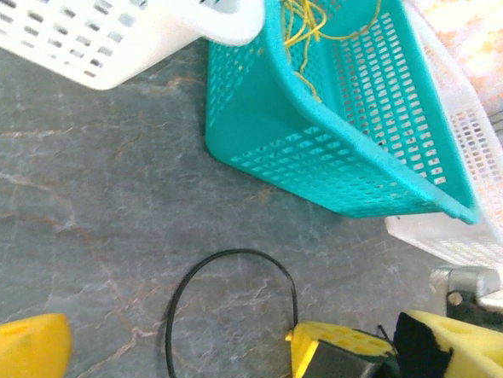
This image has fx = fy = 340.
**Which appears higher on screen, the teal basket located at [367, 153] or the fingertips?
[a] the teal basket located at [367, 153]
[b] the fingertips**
a

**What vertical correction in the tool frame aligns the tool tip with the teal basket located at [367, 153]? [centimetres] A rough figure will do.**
Up: 2 cm

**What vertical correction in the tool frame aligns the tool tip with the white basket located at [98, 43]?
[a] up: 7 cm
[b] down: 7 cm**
a

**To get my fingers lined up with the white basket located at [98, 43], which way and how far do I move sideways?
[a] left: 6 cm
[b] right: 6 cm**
a

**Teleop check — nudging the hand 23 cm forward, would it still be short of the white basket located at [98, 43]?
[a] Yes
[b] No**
b

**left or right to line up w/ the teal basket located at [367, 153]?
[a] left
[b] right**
b

